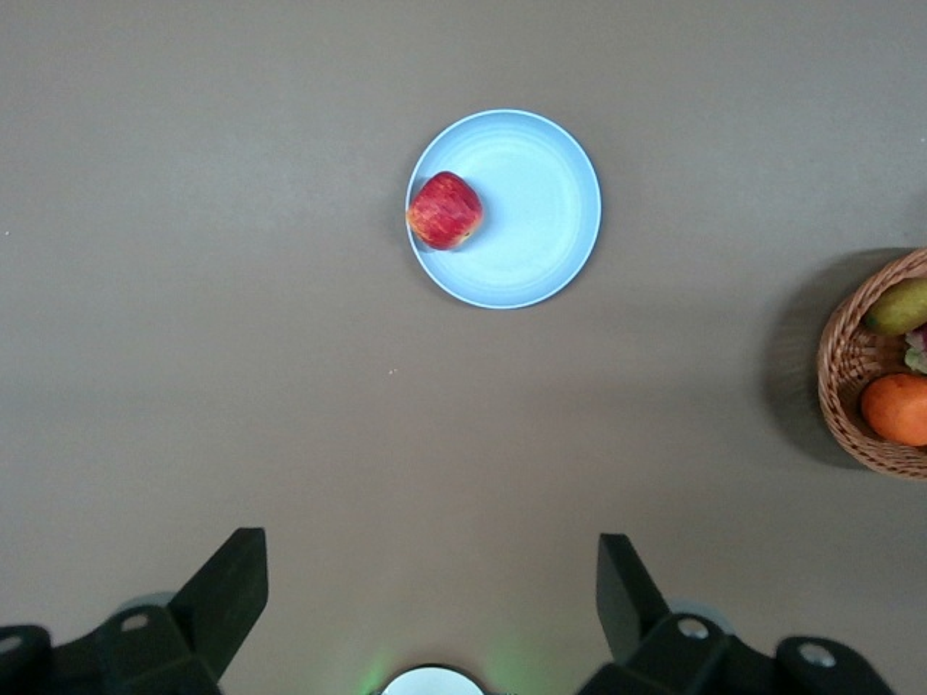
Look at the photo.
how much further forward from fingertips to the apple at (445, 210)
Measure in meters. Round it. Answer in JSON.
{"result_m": 0.38}
